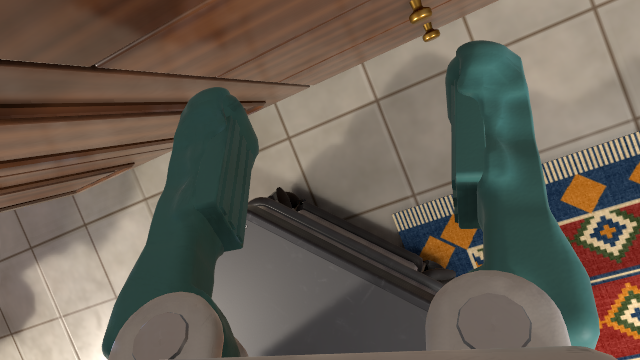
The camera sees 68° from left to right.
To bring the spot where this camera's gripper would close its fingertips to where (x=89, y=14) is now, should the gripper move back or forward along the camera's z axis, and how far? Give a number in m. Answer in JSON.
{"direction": "forward", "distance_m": 0.145}

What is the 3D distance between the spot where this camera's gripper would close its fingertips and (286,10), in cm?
29.8

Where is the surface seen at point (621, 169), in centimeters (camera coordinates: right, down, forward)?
(51.8, -1.8, 80.9)

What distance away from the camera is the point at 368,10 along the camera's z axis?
0.493 meters

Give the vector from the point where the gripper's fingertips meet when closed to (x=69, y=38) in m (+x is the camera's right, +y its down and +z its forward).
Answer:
(-0.158, -0.066, 0.164)

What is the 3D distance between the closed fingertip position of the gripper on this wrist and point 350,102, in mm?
823

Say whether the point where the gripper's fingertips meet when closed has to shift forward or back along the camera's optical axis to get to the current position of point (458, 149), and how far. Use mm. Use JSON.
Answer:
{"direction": "back", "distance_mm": 33}

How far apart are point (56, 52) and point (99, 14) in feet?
0.164

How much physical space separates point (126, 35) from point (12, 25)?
7.7 centimetres

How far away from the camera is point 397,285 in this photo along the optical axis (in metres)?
0.708

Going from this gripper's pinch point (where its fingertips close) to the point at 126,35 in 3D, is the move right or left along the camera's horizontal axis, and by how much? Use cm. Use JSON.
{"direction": "left", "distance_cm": 13.6}

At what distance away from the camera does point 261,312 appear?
78.3 cm

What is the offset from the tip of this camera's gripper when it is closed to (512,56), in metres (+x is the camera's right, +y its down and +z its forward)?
(0.035, -0.007, -0.020)

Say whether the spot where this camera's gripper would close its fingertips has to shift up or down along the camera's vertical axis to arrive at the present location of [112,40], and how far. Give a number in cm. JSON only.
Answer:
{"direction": "up", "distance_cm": 7.3}

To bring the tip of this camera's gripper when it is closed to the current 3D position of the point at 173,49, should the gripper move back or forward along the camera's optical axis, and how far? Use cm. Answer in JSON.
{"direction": "forward", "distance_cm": 25.5}

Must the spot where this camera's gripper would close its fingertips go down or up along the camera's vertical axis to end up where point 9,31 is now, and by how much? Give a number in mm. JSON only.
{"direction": "up", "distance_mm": 60}

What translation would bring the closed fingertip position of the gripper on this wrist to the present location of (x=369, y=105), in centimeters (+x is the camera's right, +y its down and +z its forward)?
(9.0, -12.6, 80.0)

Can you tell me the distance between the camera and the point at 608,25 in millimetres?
784

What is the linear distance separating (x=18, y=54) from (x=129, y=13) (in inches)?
2.73

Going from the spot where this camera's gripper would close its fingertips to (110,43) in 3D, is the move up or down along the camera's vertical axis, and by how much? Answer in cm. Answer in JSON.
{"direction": "up", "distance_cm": 7.2}
